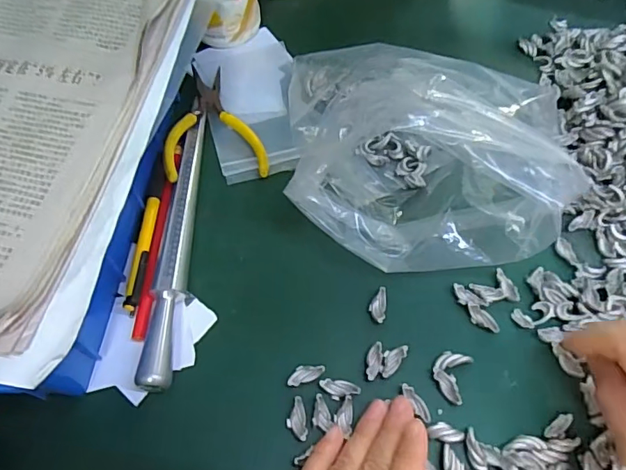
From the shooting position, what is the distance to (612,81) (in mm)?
405

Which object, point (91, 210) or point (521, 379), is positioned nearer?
point (91, 210)

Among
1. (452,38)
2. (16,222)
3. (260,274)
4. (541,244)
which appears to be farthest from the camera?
(452,38)

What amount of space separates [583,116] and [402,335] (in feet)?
0.727

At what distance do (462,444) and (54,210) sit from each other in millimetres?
266

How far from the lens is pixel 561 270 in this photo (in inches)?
14.10

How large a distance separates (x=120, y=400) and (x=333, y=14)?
0.386 m

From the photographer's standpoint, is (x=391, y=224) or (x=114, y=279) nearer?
(x=114, y=279)

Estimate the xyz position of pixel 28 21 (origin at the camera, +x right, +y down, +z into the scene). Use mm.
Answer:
(-187, -140, 316)

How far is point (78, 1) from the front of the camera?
32.4 centimetres

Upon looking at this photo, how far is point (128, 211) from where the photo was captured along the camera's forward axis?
0.341 metres

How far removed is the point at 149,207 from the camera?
357mm

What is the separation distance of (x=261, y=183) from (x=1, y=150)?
7.02 inches

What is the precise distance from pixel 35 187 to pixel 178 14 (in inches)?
5.93

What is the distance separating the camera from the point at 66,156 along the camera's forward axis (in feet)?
0.880

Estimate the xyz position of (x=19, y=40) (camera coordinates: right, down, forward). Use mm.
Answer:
(-190, -125, 309)

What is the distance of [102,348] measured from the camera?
1.045ft

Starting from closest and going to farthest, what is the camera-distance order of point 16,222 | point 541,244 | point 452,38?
point 16,222 → point 541,244 → point 452,38

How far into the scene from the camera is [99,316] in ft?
1.032

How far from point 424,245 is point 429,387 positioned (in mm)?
92

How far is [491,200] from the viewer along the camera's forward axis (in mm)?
335

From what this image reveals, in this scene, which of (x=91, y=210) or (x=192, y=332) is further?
(x=192, y=332)

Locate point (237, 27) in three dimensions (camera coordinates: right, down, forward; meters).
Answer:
(-0.067, -0.182, 0.435)
